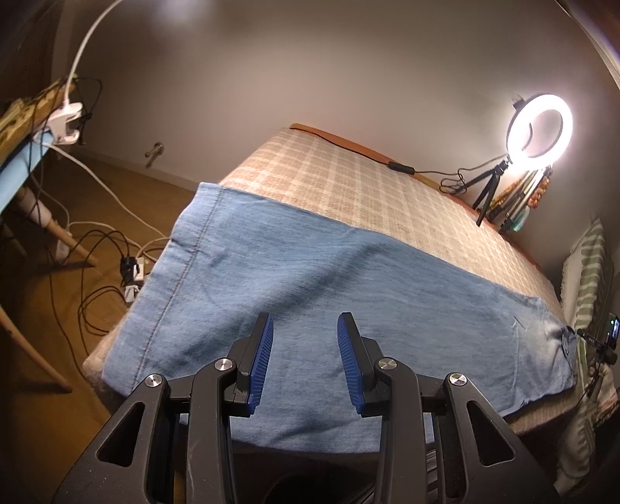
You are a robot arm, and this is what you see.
(1) Can the camera see the bed right now? Write 1 for yes and 0 for no.
Solution: 1
(2) How far is the spot at (217, 253) beyond the spot at (458, 432) as seen from the camera? Answer in centimetres.
Solution: 14.9cm
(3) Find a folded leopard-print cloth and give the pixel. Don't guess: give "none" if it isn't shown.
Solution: none
(4) What distance is there between the spot at (152, 111) and the spot at (356, 439)? Answer in centimetres.
Solution: 82.8cm
